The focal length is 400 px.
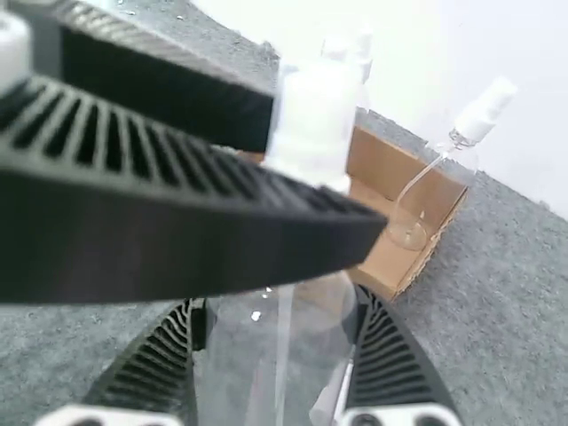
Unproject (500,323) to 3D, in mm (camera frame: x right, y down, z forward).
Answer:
(164, 86, 316)

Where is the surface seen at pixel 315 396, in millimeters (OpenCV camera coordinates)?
(6, 49, 107)

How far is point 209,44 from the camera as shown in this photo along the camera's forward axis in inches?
22.58

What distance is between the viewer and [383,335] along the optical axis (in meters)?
0.103

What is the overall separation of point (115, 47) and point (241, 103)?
3.0 cm

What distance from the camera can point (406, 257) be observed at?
0.343 m

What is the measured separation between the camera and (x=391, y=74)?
500 millimetres

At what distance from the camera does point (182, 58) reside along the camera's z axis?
9.6 cm

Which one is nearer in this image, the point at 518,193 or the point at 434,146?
the point at 434,146

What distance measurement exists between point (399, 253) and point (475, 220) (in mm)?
115

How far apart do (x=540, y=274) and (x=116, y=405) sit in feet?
1.291

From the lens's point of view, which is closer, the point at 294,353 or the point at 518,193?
the point at 294,353

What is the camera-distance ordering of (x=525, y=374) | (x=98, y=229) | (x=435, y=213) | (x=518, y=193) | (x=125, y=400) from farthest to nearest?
(x=518, y=193) > (x=435, y=213) > (x=525, y=374) > (x=125, y=400) > (x=98, y=229)

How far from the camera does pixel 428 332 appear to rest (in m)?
0.295

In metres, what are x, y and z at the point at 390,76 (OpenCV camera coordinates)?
(0.124, -0.172, 0.503)

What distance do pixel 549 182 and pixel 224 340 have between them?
45.7 cm

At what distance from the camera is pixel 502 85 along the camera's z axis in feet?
0.865

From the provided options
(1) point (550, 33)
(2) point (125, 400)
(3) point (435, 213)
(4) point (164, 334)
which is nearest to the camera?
(2) point (125, 400)

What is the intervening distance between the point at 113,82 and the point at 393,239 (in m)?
0.300

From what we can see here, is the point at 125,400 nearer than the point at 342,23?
Yes

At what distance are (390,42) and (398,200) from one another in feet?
0.768

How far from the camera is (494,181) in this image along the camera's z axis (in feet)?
1.543

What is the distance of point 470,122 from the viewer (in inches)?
10.91
